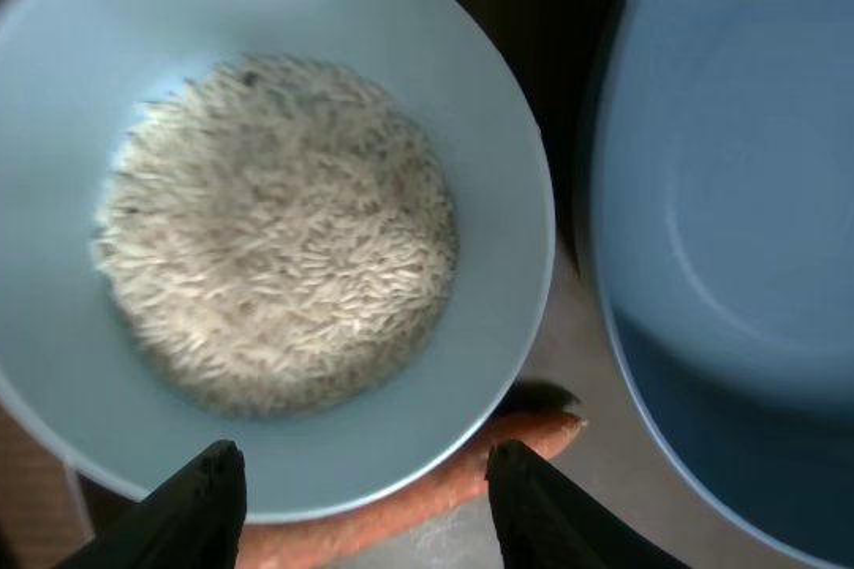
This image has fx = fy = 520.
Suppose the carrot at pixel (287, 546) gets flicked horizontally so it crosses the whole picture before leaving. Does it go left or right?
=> right
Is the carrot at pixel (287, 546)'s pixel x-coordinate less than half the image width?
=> yes
